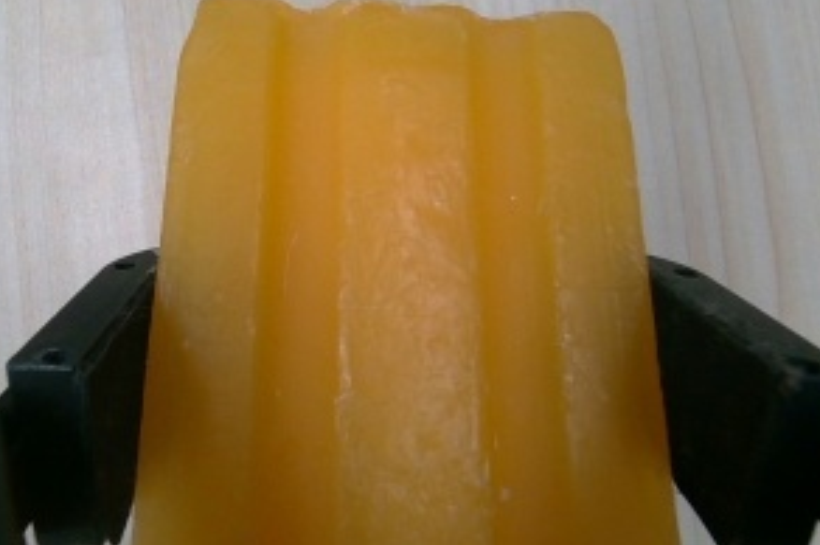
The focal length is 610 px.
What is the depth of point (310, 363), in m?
0.076
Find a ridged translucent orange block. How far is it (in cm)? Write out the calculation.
Location: (405, 419)
Opposite edges: (158, 286), (647, 286)
Size in pixels = 647 − 158 = 489 px
Physical size ≈ 6.3 cm
Distance = focal length × physical size / size in pixels = 610 × 6.3 / 489 = 7.9 cm
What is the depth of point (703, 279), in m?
0.084
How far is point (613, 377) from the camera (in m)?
0.075
